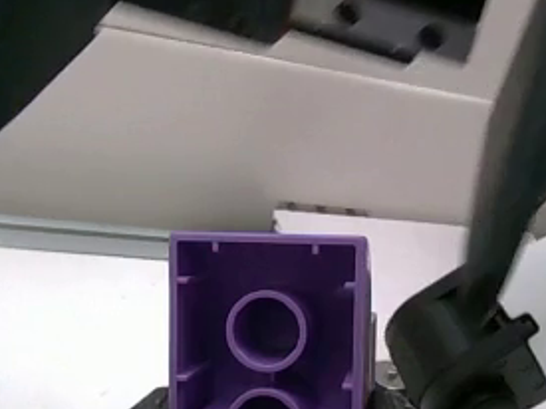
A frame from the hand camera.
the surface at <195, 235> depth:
126 millimeters
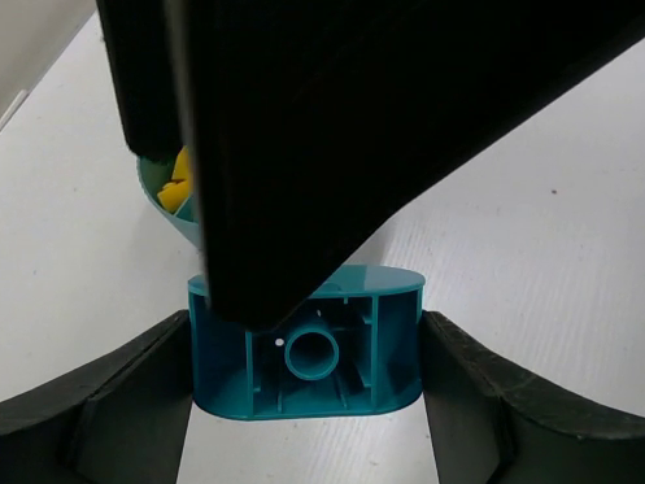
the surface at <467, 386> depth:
93 millimeters
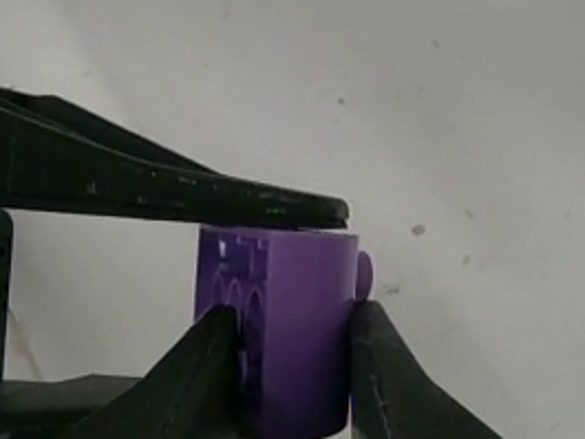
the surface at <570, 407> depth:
308 millimeters
